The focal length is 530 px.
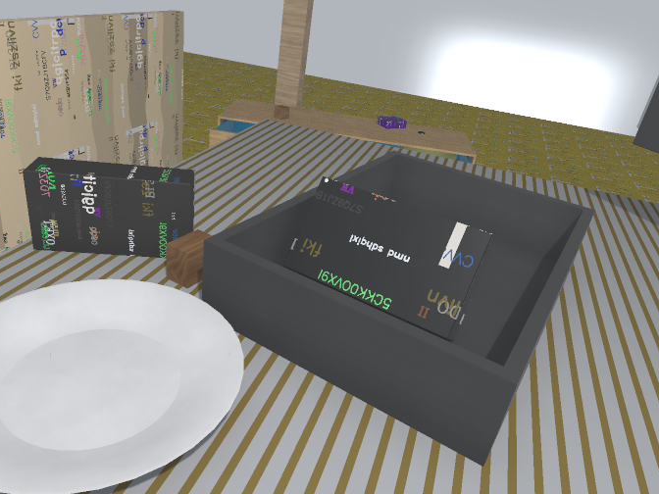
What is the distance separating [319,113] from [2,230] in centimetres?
142.4

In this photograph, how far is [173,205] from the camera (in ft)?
1.689

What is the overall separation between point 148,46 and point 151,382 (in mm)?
779

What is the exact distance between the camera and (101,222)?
1.688 feet

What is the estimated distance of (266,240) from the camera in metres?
0.501

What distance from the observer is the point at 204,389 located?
0.371 metres

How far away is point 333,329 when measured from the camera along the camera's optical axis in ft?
1.292

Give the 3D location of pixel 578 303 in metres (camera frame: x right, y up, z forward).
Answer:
(0.268, -0.061, 0.585)

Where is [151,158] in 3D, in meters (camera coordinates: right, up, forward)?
(-0.368, 0.183, 1.067)

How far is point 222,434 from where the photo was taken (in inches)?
13.94

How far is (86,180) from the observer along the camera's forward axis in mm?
492

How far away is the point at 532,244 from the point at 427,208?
0.141m

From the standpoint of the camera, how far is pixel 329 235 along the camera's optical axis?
507 millimetres

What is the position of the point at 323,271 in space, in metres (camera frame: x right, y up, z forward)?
(-0.006, -0.024, 0.501)

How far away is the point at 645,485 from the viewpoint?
1.229 feet
